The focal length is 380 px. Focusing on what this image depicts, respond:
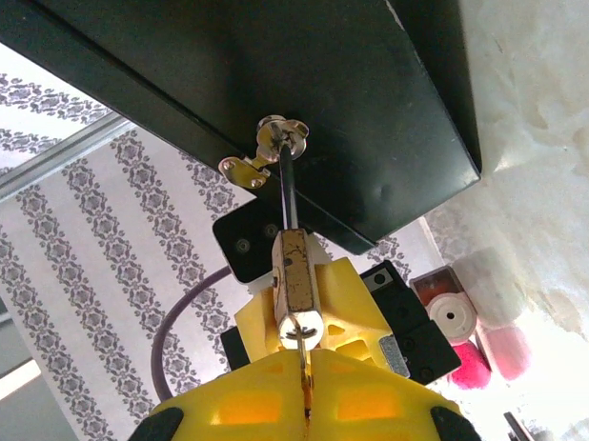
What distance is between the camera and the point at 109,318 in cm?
83.6

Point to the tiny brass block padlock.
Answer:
(296,278)

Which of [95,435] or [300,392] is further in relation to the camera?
[95,435]

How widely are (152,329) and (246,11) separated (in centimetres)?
82.9

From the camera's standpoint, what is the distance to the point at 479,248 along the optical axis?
28.9 centimetres

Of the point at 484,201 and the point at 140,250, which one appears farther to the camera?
the point at 140,250

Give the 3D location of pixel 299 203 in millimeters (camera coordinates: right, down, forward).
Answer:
(3, -9, 193)

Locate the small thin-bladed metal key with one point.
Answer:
[304, 352]

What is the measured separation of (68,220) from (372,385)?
0.922 m

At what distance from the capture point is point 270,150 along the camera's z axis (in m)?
0.156

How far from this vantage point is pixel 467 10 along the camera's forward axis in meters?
0.142

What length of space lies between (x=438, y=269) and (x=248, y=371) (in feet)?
1.436

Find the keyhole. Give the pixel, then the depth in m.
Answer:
(300, 328), 0.107 m

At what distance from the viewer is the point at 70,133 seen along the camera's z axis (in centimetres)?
75.7

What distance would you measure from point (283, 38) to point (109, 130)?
2.499ft

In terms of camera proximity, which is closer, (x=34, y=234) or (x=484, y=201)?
(x=484, y=201)

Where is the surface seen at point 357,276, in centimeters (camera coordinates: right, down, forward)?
(2.3, 2.1, 13.8)

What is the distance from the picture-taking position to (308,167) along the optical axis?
0.174 metres

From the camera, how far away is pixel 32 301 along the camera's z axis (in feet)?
2.809

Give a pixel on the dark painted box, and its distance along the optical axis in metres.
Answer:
(279, 69), 0.132 metres

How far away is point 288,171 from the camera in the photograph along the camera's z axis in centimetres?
15.0
